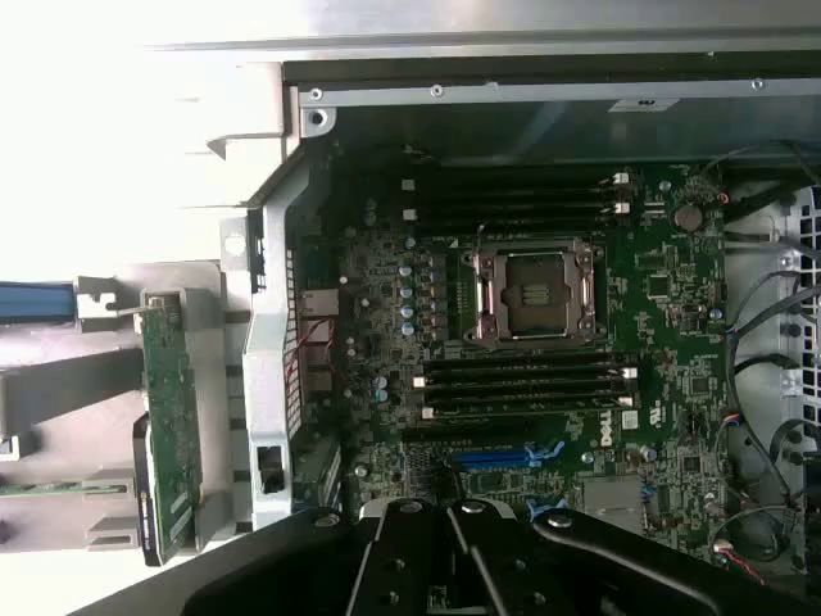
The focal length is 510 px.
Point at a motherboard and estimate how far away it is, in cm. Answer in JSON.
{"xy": [517, 345], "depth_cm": 36.0}
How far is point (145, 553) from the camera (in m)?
0.301
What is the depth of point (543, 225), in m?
0.360
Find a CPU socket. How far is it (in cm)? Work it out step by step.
Location: (534, 288)
Edges: (477, 293), (593, 293)
Size in the image = 593 - 477 = 116 px
True size ≈ 8.3 cm
Distance = focal length × true size / size in the image = 510 × 8.3 / 116 = 36.5 cm
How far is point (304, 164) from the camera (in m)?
0.222
